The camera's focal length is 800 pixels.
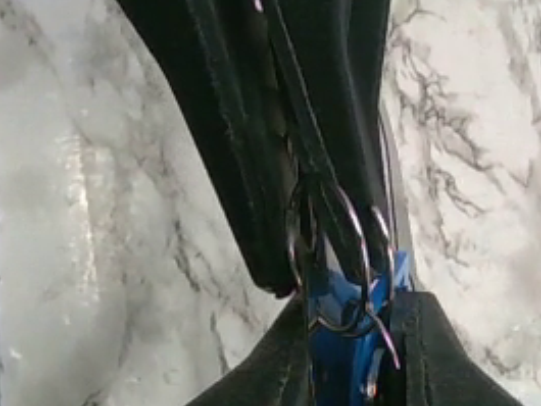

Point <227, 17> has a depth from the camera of 11 centimeters.
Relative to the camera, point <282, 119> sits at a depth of 12 centimeters.
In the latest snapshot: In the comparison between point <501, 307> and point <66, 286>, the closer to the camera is point <66, 286>.
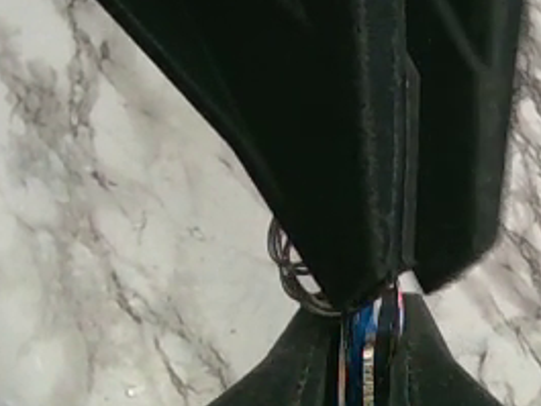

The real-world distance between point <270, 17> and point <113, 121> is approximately 37 centimeters.
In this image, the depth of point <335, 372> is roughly 11 centimeters.
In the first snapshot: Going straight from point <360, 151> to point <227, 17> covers 3 centimeters.
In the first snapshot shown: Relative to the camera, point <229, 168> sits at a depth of 12 centimeters.
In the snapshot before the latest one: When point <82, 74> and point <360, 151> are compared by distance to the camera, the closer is point <360, 151>.
